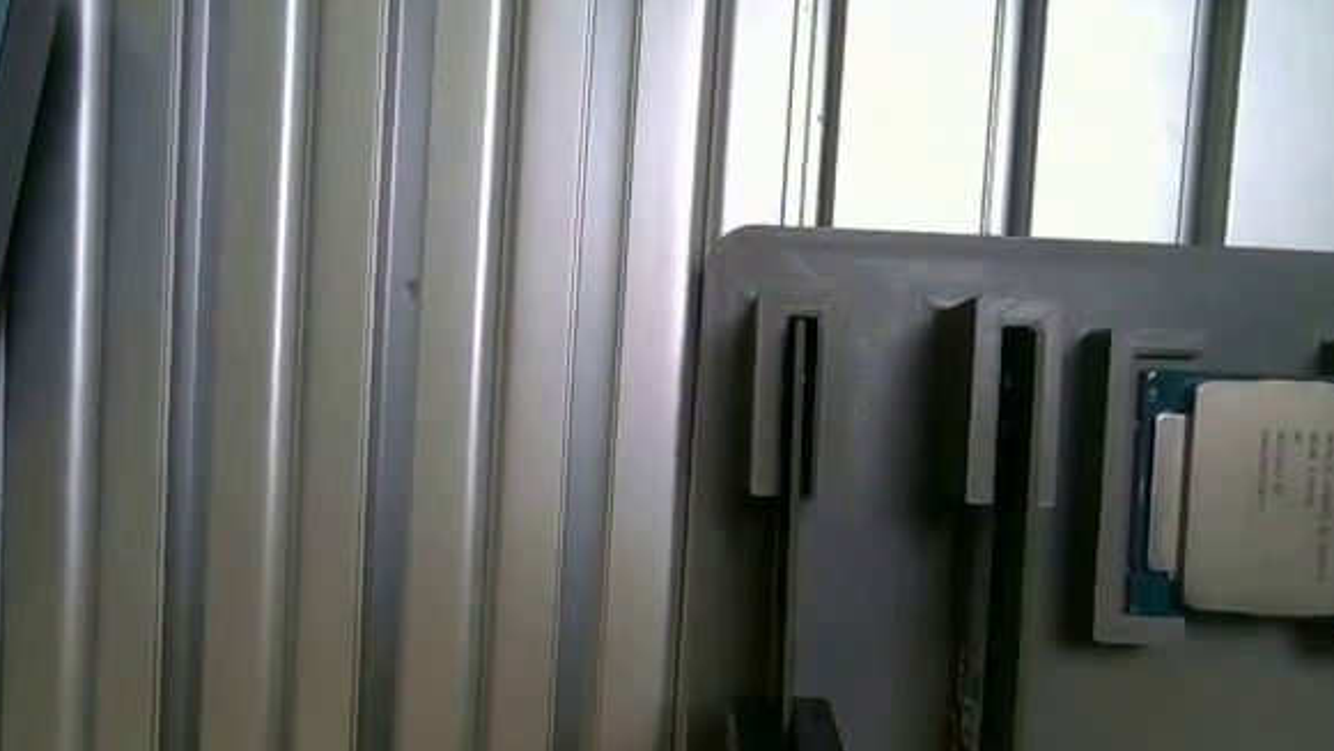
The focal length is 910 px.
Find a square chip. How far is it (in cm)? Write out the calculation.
Location: (1275, 485)
Opposite edges: (1272, 617), (1282, 380)
Apparent span = √((1282 − 1272)² + (617 − 380)²) = 237 px
Physical span ≈ 4.2 cm
Distance = focal length × physical span / apparent span = 910 × 4.2 / 237 = 16.1 cm
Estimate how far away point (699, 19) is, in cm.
17.7
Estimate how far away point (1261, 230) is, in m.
0.18
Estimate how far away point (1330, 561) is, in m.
0.16
